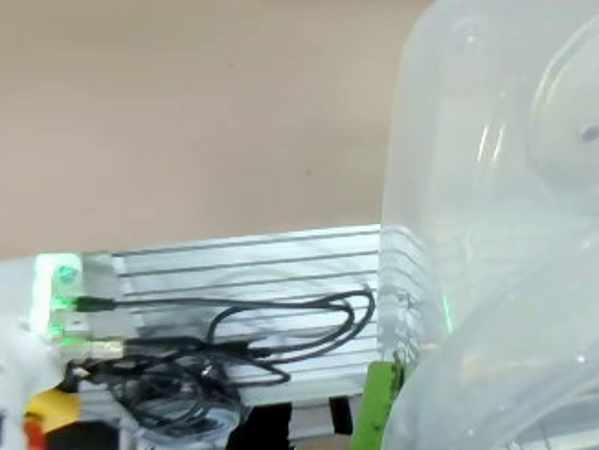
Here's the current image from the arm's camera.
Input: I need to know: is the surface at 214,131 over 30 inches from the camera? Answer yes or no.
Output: No
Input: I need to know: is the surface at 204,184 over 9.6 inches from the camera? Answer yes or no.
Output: Yes
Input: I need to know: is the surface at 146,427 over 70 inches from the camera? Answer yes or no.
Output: No
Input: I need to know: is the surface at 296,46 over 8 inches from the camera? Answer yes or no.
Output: Yes
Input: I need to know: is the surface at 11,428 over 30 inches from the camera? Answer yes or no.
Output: No
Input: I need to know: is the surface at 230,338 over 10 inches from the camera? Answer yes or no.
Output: Yes
